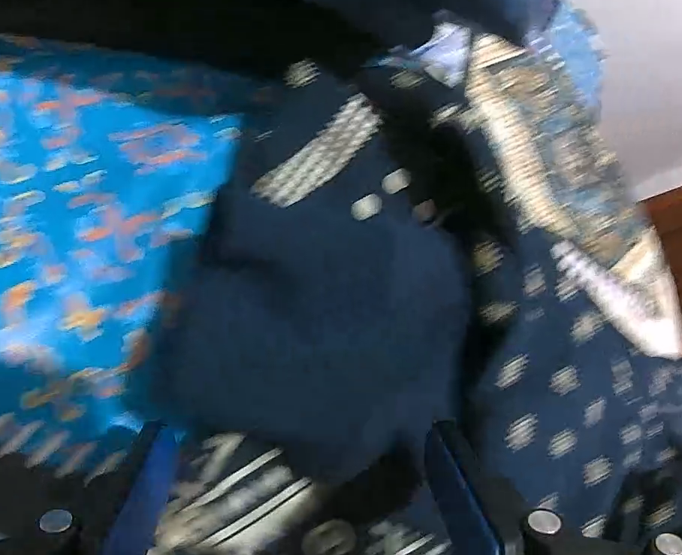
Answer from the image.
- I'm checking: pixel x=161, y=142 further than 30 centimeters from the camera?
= no
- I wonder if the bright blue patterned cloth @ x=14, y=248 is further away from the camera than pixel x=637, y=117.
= no
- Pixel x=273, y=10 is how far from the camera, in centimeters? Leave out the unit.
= 16.4
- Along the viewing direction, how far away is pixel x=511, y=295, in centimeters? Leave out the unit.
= 15.4
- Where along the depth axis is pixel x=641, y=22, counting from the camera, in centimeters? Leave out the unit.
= 116.2
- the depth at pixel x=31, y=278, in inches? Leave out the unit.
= 4.6
